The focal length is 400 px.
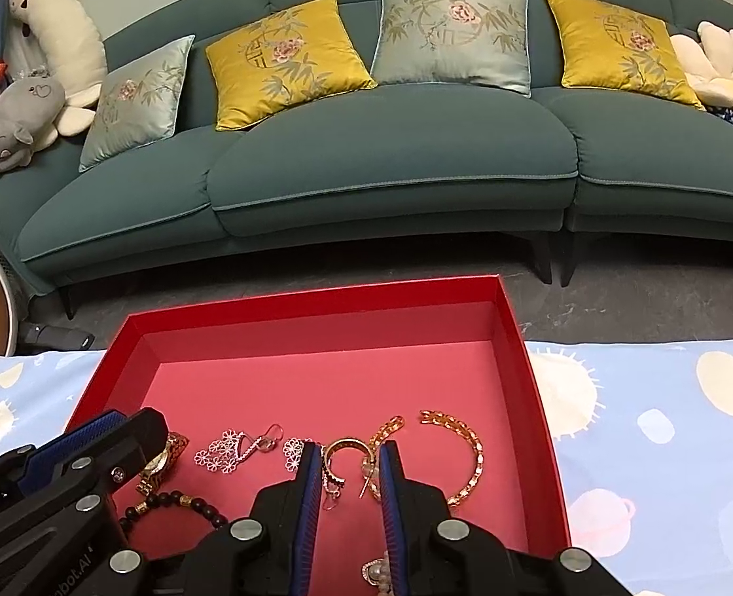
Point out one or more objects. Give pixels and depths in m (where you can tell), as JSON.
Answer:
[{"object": "gold hoop earring", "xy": [344, 449]}, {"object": "red tray", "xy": [321, 306], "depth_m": 0.232}, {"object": "gold chain bracelet", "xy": [463, 447]}, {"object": "blue cloth", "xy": [709, 460]}]

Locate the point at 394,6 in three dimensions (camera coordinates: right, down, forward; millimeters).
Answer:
(88, -822, 913)

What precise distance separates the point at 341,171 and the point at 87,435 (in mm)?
632

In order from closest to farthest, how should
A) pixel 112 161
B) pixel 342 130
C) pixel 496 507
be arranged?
1. pixel 496 507
2. pixel 342 130
3. pixel 112 161

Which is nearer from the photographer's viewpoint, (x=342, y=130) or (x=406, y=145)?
(x=406, y=145)

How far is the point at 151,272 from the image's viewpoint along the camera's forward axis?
3.996 feet

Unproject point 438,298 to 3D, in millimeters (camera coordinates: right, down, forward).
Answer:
(40, 0, 224)

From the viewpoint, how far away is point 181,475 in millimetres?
193

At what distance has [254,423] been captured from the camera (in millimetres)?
218

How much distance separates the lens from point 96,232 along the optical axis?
2.582 feet

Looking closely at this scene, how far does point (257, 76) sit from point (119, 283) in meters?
0.829

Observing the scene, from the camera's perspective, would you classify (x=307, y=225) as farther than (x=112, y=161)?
No

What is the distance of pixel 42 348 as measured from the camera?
3.110ft

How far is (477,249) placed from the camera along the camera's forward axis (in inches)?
39.85

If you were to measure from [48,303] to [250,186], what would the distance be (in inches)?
43.94

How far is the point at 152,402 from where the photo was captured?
0.786 feet

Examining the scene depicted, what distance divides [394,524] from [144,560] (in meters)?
0.054

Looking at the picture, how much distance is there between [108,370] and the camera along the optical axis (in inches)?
8.33
